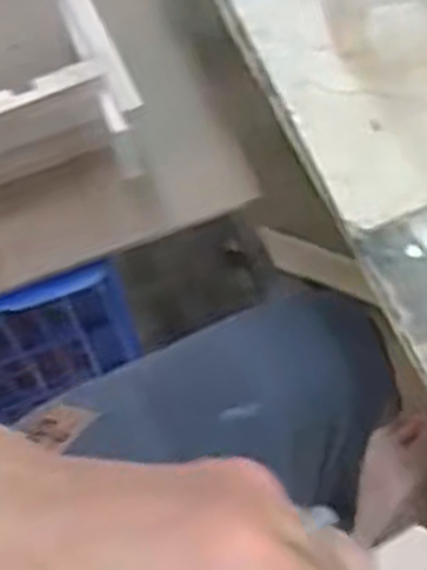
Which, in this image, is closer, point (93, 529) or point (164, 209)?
point (93, 529)

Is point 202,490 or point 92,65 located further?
point 92,65

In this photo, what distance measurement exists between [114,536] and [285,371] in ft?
1.003

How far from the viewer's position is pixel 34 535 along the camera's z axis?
27.9 centimetres

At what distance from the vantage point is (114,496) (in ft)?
0.940

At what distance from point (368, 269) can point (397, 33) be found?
155 mm

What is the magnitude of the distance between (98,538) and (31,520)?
2.3 centimetres

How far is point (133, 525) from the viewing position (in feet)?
0.903

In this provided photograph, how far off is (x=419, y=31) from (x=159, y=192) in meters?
0.307

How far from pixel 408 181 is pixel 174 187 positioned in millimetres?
293

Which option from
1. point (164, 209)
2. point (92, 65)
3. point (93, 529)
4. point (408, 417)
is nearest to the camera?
point (93, 529)

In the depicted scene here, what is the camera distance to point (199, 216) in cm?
81.2

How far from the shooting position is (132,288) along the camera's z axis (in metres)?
1.247

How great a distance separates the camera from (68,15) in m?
0.777

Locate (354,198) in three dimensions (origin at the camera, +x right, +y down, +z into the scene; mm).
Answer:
(86, -53, 568)

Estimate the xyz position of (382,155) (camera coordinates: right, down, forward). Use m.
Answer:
(0.105, -0.081, 0.580)

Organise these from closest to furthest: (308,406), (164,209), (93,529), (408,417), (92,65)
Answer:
1. (93,529)
2. (308,406)
3. (92,65)
4. (164,209)
5. (408,417)

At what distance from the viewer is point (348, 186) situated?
572 mm

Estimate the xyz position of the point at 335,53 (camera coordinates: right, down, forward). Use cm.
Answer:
(7.9, -14.9, 60.1)

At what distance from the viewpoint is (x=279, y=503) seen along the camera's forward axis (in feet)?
0.937

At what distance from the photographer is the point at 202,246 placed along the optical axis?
4.098 feet

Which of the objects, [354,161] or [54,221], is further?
[54,221]

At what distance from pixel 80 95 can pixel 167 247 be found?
502 mm
